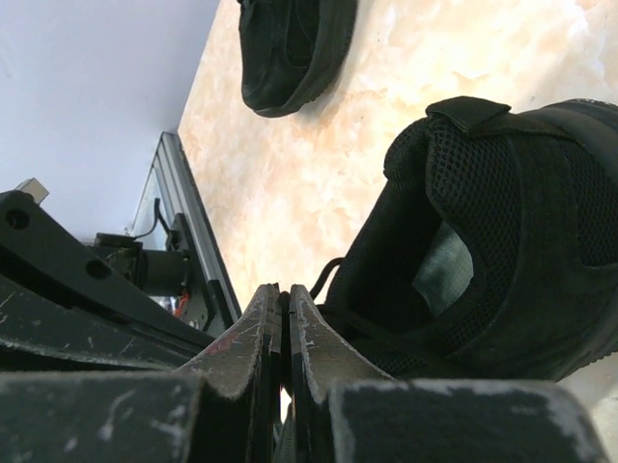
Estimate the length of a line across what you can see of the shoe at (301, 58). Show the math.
True span ~ 8.2 cm
Opposite edges: (242, 58), (344, 58)
Apparent span = 344 - 242 = 102 px
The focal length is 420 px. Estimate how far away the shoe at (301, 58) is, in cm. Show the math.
Distance = focal length * true span / apparent span = 420 * 8.2 / 102 = 33.8 cm
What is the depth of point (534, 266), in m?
0.120
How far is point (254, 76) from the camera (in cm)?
33.9
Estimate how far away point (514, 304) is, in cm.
12.4
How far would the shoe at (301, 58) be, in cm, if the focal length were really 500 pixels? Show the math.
Distance = focal length * true span / apparent span = 500 * 8.2 / 102 = 40.2 cm
